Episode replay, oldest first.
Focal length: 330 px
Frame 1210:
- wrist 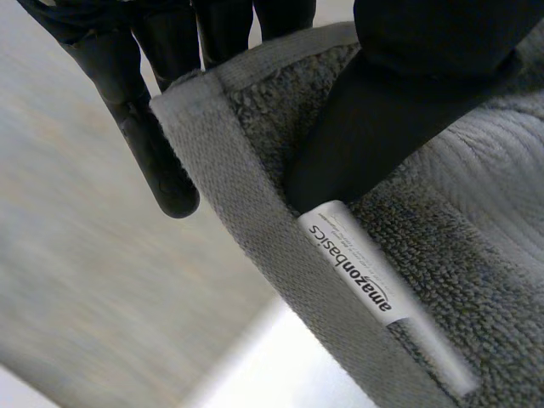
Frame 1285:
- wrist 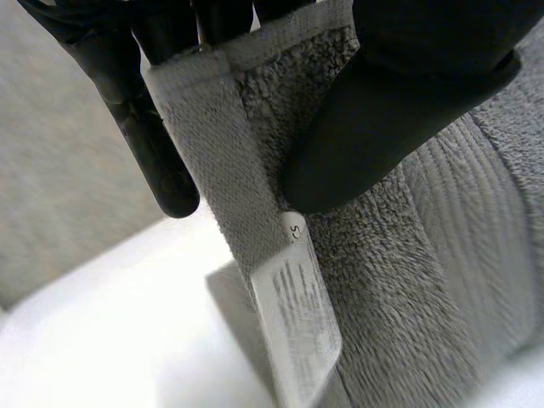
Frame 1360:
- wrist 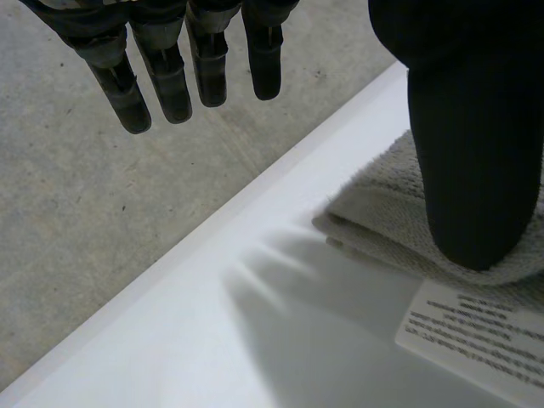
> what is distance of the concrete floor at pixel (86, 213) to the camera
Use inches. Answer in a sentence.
The concrete floor at pixel (86, 213) sits about 21.1 in away.
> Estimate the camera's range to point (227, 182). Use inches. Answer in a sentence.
Point (227, 182) sits about 23.7 in away.
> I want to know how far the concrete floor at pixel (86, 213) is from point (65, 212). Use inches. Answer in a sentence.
I'd say 1.2 in.
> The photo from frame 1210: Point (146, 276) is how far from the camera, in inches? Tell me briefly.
Depth: 19.9 in.
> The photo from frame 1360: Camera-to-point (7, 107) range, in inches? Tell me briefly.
19.5 in from the camera.
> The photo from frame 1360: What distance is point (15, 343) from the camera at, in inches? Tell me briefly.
Roughly 20.4 in from the viewpoint.
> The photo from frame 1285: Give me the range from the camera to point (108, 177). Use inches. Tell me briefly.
Maybe 23.6 in.
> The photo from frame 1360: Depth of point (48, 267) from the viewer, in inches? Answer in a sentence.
It's 20.7 in away.
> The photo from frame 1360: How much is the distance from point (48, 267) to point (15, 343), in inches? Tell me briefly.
Close to 5.0 in.
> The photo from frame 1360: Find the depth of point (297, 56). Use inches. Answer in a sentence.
I'd say 24.6 in.
